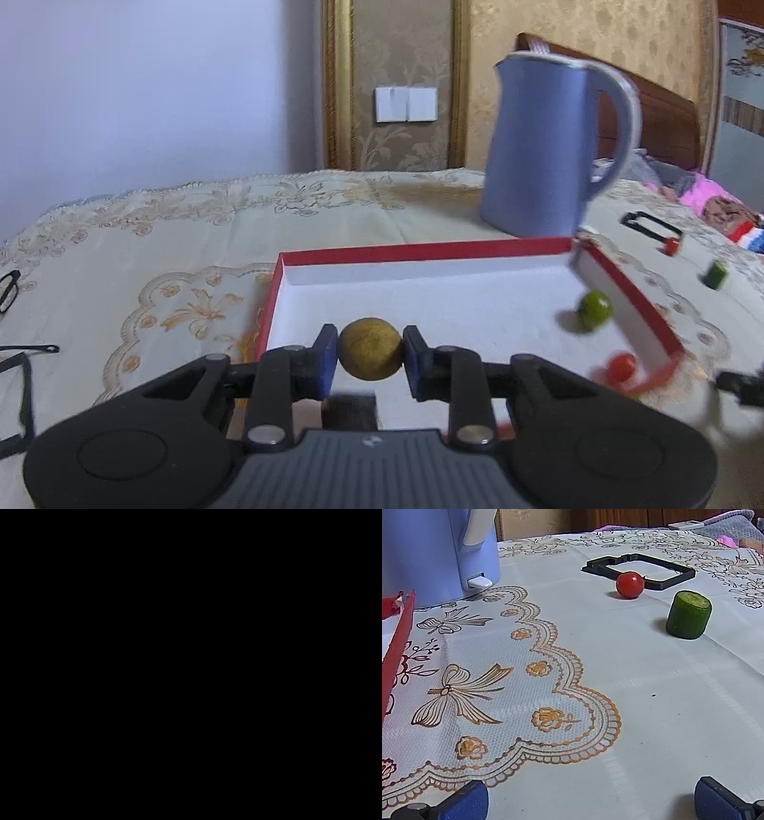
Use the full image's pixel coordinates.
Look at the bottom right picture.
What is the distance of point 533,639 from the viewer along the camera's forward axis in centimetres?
27.9

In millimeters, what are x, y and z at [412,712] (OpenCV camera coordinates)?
(-101, 28, 209)

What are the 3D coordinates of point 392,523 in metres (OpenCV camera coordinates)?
(-0.185, -0.148, 0.319)

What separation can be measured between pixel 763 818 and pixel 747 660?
195mm

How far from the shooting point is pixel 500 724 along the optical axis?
19.7cm

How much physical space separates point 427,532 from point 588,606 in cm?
17.9

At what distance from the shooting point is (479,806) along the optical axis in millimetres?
126

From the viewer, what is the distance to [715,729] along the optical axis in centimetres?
18.6

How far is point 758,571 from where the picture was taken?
451 mm

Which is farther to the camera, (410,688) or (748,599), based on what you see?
(748,599)

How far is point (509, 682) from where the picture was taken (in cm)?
23.2

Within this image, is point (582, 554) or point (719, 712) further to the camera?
point (582, 554)

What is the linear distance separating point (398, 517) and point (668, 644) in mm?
289

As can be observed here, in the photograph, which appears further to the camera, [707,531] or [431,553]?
[707,531]

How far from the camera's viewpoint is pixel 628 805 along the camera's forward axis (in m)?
0.15

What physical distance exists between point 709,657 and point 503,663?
149mm

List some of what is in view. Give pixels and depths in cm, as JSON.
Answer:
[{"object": "box", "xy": [389, 662], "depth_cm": 20.7}, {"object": "red tomato", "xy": [629, 585], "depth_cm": 34.2}]

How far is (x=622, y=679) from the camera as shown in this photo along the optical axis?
0.23 metres
